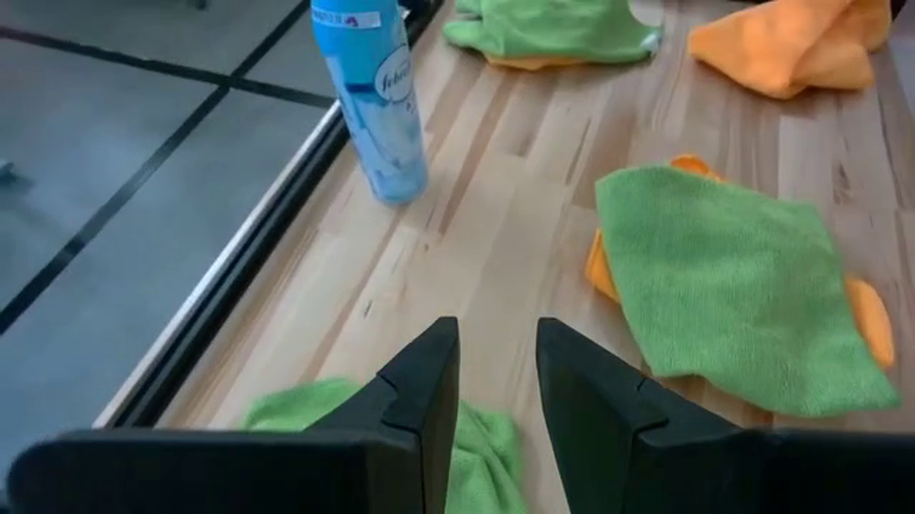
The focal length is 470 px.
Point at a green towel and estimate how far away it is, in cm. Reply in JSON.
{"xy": [722, 257], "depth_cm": 31.9}
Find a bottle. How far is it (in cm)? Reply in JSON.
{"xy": [360, 33], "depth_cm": 29.2}
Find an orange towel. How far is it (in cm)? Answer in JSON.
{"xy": [872, 319], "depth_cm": 32.4}
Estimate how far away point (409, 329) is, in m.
0.364
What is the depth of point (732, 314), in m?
0.297
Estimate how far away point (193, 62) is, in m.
2.105
